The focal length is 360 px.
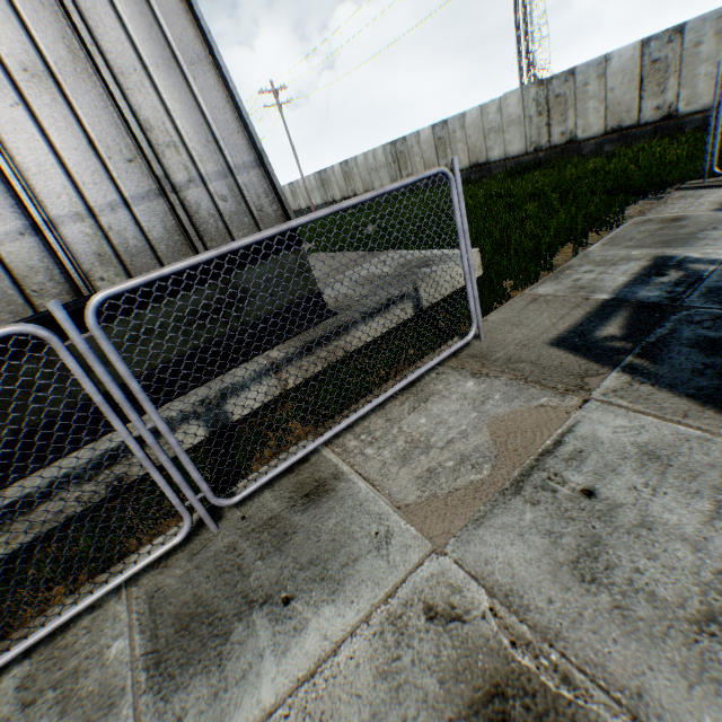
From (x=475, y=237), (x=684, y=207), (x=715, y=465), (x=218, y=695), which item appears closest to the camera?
(x=218, y=695)

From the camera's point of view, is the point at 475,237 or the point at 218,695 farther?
the point at 475,237

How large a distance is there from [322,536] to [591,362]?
316 cm

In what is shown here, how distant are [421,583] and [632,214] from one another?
940cm

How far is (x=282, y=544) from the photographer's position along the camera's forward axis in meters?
2.90

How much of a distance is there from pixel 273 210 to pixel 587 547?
5377 mm

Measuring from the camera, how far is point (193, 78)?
15.8ft

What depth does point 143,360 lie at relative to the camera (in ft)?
15.8

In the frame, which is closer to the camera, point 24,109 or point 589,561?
point 589,561

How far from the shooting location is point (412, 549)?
8.34 ft

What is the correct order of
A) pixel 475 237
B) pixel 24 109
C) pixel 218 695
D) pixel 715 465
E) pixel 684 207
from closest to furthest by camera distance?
1. pixel 218 695
2. pixel 715 465
3. pixel 24 109
4. pixel 684 207
5. pixel 475 237

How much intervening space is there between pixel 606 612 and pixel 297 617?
1813mm

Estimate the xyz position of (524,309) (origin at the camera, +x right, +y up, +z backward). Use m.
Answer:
(2.36, 0.74, -5.23)

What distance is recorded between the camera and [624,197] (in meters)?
9.00

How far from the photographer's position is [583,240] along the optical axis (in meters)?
7.56

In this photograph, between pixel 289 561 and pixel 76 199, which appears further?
pixel 76 199

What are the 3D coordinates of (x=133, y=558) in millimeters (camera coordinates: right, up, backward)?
(-2032, -1770, -3227)

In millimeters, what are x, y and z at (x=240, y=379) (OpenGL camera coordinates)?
(-1591, -247, -4781)

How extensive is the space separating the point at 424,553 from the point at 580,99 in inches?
818

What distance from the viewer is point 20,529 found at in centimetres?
380

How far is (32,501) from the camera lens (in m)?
3.80

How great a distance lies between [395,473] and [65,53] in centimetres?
596

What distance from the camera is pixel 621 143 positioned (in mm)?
15539
